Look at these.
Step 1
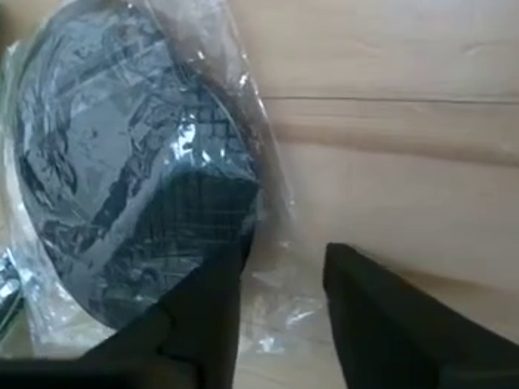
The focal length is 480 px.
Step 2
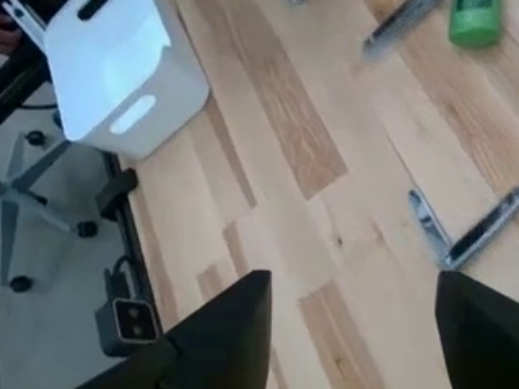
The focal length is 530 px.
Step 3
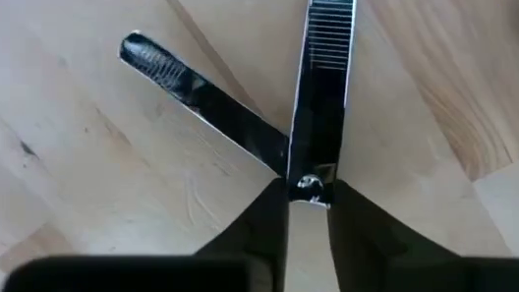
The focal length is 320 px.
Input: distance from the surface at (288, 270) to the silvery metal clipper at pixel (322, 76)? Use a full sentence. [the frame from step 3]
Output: The straight-line distance between the surface at (288, 270) and the silvery metal clipper at pixel (322, 76) is 0.078 metres.
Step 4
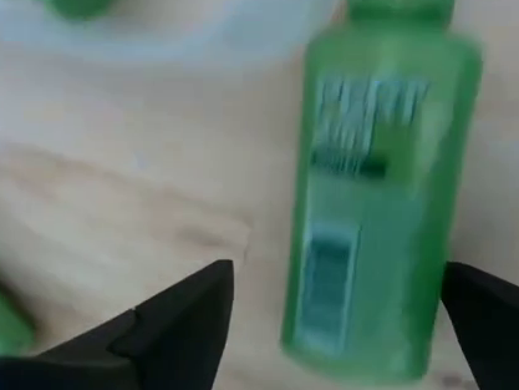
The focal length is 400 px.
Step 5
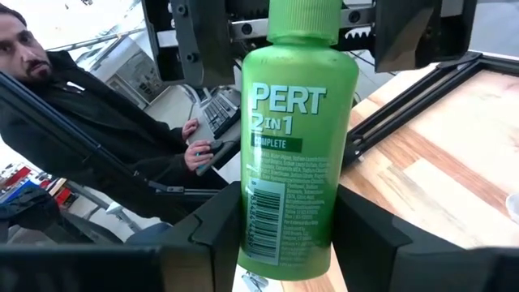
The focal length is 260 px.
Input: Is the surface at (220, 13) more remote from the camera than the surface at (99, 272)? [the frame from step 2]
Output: no
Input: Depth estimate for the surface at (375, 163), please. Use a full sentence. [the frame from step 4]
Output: Measured from the camera, the surface at (375, 163) is 0.078 metres away.
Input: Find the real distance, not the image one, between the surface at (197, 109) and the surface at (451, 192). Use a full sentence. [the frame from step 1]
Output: The straight-line distance between the surface at (197, 109) and the surface at (451, 192) is 0.055 metres.
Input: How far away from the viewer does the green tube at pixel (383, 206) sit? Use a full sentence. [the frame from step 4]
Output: The camera's distance to the green tube at pixel (383, 206) comes out to 0.079 metres.
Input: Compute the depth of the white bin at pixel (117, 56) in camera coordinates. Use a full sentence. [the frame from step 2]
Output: In camera coordinates, the white bin at pixel (117, 56) has a depth of 0.668 metres.
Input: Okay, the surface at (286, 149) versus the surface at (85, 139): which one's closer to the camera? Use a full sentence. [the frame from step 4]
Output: Comparing how far the surface at (286, 149) and the surface at (85, 139) are from the camera, the nearer is the surface at (286, 149).
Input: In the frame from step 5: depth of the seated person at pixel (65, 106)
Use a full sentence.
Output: Measured from the camera, the seated person at pixel (65, 106) is 0.975 metres away.
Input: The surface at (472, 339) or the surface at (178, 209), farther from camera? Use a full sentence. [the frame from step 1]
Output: Checking the surface at (472, 339) against the surface at (178, 209), the farther from the camera turns out to be the surface at (178, 209).
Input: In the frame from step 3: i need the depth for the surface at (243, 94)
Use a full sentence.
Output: Seen from the camera, the surface at (243, 94) lies at a depth of 0.100 metres.
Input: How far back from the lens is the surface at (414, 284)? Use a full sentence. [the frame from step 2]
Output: Measured from the camera, the surface at (414, 284) is 0.383 metres away.
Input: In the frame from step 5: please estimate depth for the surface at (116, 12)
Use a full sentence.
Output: The range from the camera to the surface at (116, 12) is 4.405 metres.
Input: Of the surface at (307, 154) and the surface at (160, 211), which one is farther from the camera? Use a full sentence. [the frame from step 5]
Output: Comparing the surface at (160, 211) with the surface at (307, 154), the object at greater depth is the surface at (160, 211).
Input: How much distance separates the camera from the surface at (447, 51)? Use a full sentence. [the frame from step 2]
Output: The z-distance from the camera to the surface at (447, 51) is 0.423 metres.
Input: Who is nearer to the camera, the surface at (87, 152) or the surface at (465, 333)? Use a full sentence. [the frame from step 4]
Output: Of the surface at (87, 152) and the surface at (465, 333), nearest the camera position is the surface at (465, 333).
